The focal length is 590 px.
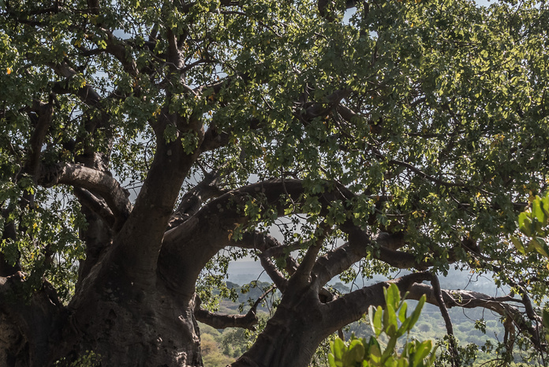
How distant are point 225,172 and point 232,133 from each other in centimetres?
176

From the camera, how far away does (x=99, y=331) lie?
22.5ft

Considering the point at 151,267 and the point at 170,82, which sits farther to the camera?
the point at 151,267

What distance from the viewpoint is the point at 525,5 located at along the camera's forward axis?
9.27 meters

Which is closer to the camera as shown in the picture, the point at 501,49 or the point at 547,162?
the point at 547,162

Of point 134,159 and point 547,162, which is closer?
point 547,162

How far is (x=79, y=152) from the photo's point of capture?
7.16 meters

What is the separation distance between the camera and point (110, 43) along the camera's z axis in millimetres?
6275

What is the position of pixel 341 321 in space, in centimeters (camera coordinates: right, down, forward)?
(76, 166, 739)

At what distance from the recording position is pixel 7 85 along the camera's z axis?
4.72m

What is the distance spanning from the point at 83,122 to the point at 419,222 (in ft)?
13.7

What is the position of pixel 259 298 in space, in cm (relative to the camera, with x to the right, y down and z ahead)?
(-28, 176, 918)

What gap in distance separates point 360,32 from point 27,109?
336cm

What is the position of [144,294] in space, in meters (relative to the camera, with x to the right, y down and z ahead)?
(-1.61, 1.36, 7.08)

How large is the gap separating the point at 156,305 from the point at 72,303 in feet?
3.85

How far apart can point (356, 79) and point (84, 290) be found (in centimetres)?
429

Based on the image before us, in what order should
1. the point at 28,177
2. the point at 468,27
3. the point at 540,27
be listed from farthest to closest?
the point at 540,27, the point at 468,27, the point at 28,177

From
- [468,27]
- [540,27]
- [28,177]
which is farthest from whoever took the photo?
[540,27]

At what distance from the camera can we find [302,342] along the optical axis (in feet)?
24.3

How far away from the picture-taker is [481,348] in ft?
25.3

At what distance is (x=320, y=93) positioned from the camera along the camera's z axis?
531 cm

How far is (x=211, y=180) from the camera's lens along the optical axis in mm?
8228

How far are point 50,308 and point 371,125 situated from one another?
456 cm
